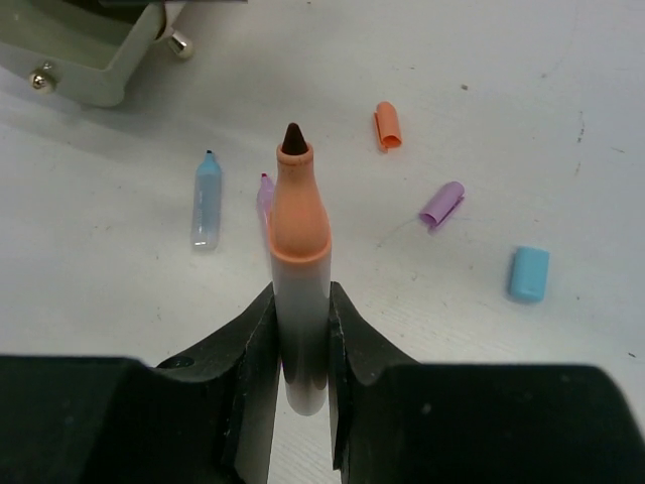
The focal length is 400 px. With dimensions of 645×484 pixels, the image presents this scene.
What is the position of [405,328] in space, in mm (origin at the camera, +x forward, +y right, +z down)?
(317, 67, 64)

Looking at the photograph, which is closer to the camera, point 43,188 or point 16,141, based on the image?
point 43,188

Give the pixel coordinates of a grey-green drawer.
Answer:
(86, 62)

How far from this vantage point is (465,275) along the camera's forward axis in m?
0.323

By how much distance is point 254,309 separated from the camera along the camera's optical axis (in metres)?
0.112

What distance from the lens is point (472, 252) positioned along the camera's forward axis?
12.93 inches

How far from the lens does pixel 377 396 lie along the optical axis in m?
0.038

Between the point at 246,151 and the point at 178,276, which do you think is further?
the point at 246,151

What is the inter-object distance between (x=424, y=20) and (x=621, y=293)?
1.058 feet

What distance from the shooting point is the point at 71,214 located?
0.403 meters

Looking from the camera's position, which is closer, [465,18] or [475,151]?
[475,151]

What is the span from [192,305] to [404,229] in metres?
0.198

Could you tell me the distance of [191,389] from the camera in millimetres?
45

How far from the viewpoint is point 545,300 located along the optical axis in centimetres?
30.7

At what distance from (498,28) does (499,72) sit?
0.055m

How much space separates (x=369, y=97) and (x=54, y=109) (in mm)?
364

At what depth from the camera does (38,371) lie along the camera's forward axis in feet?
0.110

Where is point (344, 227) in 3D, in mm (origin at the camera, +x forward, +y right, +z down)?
(353, 19, -18)
